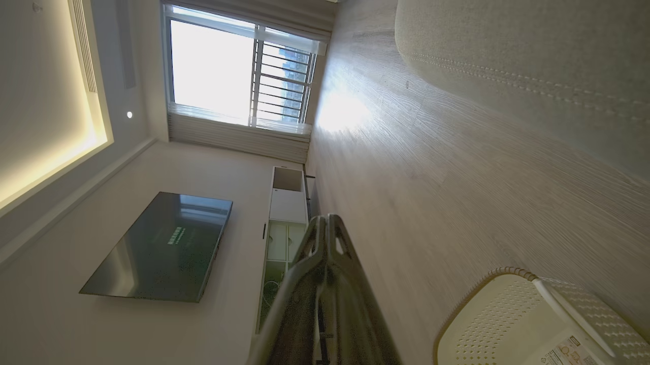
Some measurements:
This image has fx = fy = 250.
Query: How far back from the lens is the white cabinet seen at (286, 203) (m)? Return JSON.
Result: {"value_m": 2.19}
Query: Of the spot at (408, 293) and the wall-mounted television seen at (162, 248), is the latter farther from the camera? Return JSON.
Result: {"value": true}
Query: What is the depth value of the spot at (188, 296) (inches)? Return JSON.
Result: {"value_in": 64}
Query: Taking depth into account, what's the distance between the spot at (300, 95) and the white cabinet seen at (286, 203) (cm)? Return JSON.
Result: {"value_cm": 205}
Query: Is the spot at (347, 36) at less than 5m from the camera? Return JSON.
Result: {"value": true}
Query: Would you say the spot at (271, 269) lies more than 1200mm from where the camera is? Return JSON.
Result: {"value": true}
